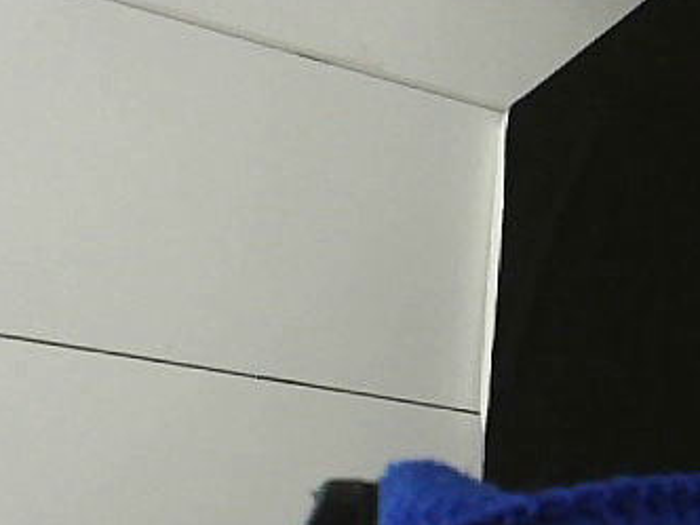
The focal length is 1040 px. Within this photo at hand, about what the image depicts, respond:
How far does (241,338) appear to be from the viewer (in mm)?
1169

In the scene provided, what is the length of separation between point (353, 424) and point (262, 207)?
0.274 m

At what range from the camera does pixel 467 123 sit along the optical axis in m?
1.360

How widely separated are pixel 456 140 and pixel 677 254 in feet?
1.535

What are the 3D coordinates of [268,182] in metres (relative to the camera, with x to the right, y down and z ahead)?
(-0.096, -0.094, 1.230)

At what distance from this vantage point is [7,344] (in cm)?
106.9

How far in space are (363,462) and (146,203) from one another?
382 mm

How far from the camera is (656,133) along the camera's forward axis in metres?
1.006

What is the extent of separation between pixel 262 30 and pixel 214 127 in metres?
0.146

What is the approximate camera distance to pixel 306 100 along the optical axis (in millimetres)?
1276

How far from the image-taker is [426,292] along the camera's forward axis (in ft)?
4.184

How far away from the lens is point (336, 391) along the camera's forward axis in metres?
1.195

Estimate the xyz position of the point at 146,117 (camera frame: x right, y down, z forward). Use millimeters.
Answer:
(-230, -164, 1189)

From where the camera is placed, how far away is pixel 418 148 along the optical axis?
132.3 centimetres

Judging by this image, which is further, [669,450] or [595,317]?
[595,317]

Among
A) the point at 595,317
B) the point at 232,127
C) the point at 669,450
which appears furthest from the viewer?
the point at 232,127

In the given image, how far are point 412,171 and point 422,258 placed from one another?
112 mm

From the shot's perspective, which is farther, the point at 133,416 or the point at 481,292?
the point at 481,292

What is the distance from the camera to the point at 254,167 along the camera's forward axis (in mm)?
1227

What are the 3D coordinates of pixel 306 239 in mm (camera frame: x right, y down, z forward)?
(-51, -27, 1231)

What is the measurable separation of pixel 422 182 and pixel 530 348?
0.899 ft

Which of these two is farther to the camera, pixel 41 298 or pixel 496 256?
pixel 496 256

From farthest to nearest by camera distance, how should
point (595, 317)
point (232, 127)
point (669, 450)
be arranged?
1. point (232, 127)
2. point (595, 317)
3. point (669, 450)
